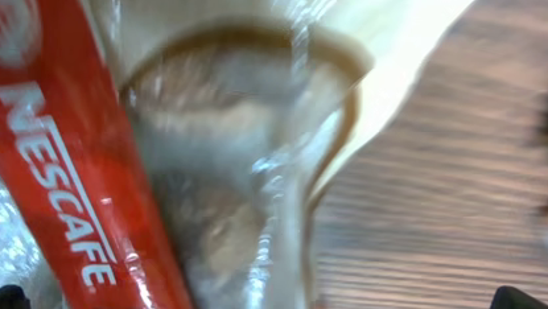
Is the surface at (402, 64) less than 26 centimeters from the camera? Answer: Yes
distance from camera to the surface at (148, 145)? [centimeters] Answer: 9.4
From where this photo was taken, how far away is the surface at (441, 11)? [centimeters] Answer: 9.9
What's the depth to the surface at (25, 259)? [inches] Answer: 4.4
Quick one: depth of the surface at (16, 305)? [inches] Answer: 3.1
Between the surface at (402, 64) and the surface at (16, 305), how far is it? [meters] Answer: 0.099
